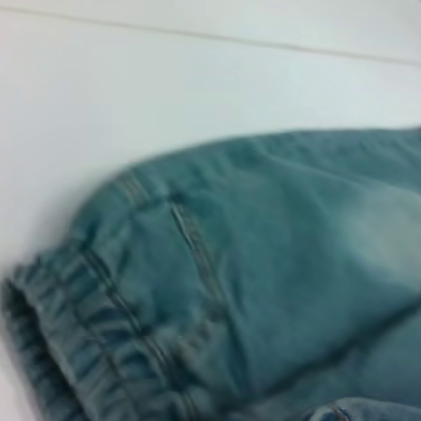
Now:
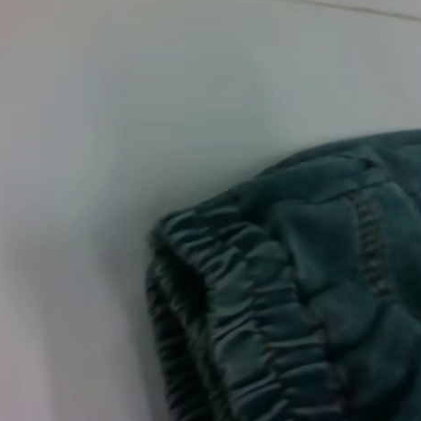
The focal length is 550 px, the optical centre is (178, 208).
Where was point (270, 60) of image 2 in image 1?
[92, 73]
